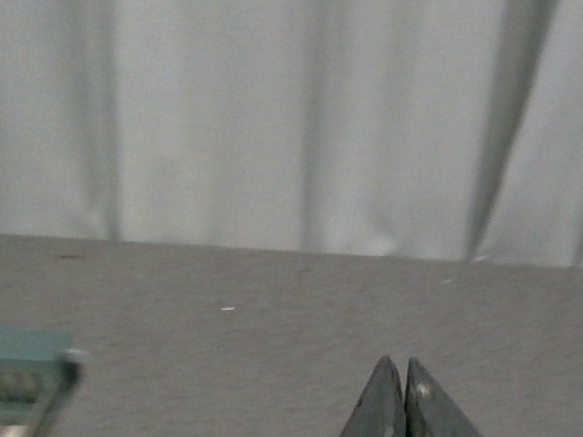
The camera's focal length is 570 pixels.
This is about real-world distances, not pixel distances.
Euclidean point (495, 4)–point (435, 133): 0.127m
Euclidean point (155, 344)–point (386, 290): 0.235m
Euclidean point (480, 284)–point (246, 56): 0.333m
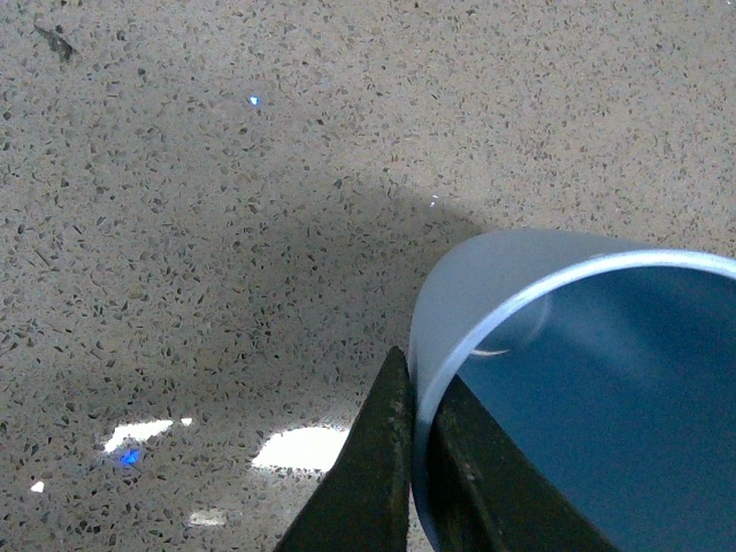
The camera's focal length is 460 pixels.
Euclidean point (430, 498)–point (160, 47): 0.168m
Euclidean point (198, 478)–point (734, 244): 0.286m
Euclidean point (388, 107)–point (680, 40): 0.180m
